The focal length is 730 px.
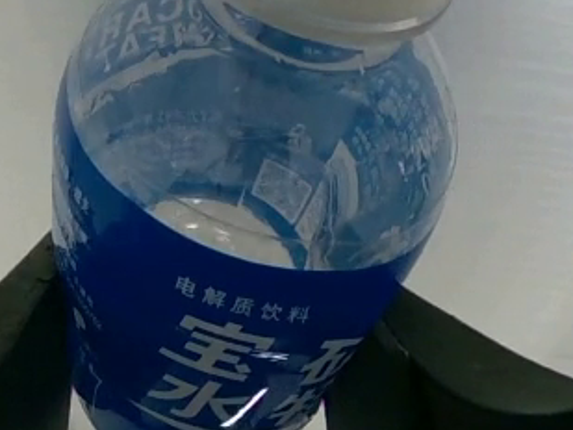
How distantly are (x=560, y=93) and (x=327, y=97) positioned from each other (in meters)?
0.084

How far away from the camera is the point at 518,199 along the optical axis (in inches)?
7.16

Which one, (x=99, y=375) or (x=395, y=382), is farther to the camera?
(x=99, y=375)

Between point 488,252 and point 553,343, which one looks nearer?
point 488,252

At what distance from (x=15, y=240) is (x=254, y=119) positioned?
0.177 metres

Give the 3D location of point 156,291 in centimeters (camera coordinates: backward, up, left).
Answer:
(-9.4, -1.0, 1.7)

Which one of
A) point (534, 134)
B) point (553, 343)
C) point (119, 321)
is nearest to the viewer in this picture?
point (119, 321)

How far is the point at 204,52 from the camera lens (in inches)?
3.66

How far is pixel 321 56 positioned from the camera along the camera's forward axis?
0.089m

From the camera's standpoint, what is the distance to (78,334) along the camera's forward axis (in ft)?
0.378

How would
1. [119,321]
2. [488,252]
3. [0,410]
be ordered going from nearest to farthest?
1. [0,410]
2. [119,321]
3. [488,252]

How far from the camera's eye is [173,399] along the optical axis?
0.110 meters

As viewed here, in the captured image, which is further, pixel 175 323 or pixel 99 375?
pixel 99 375

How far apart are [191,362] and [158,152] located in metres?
0.030

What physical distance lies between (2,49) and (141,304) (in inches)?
4.30

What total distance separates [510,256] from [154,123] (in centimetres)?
13.2

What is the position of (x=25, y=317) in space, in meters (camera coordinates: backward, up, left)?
(-0.096, -0.014, 0.035)

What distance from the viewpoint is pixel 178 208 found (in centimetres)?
8.8

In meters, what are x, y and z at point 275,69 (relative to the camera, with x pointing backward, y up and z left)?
(-0.091, 0.018, 0.001)

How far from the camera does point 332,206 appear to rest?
90mm

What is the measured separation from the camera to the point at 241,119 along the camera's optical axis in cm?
9.0

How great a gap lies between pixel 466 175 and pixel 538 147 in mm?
18

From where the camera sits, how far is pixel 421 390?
0.249 ft
